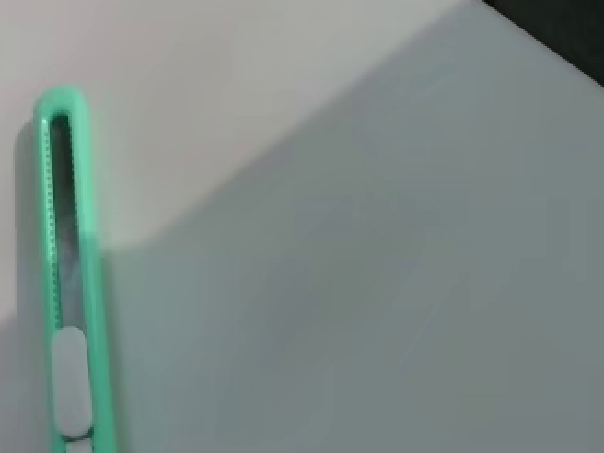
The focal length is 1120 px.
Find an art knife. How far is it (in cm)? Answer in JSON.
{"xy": [72, 341], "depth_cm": 27.3}
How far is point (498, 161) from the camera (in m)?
0.282
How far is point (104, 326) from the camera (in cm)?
28.0
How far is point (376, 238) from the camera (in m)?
0.280
